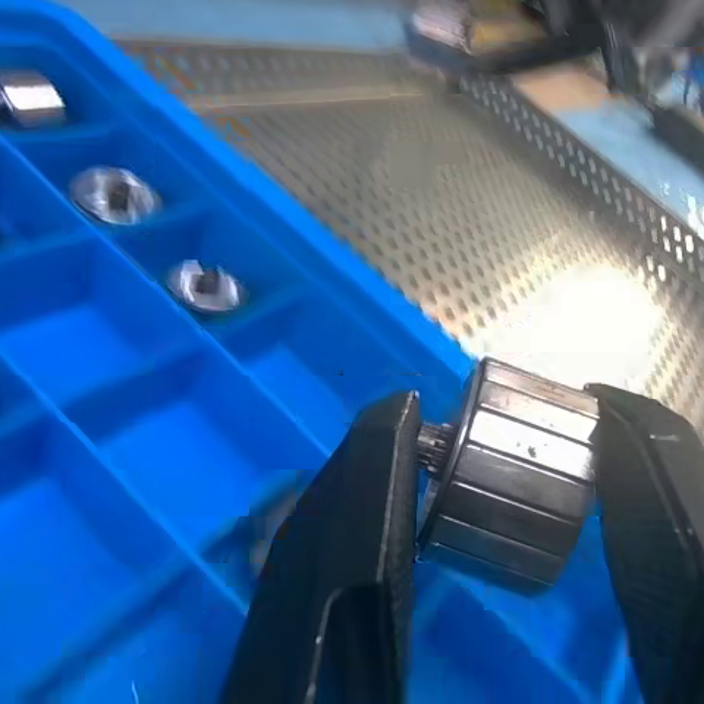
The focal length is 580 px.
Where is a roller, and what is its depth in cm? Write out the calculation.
Pixel: (514, 473)
Edges: (468, 572), (538, 377)
Span in the image = sqrt((538 - 468)**2 + (572 - 377)**2) = 207 px
Physical span ~ 3.3 cm
Distance = focal length * physical span / span in the image = 580 * 3.3 / 207 = 9.2 cm
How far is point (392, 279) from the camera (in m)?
0.33
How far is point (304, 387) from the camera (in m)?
0.23
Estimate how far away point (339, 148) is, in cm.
41.4
